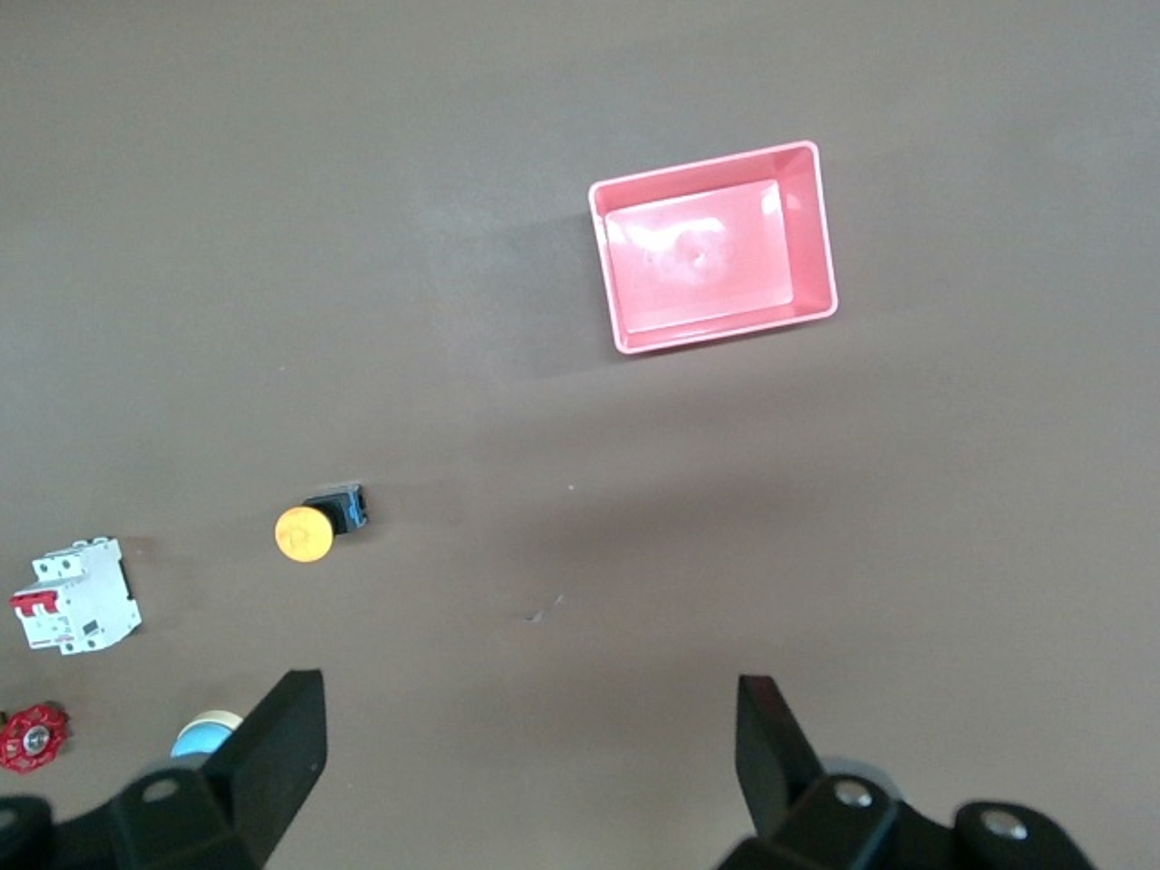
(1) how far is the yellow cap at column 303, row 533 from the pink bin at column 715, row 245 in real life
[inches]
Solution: 14in
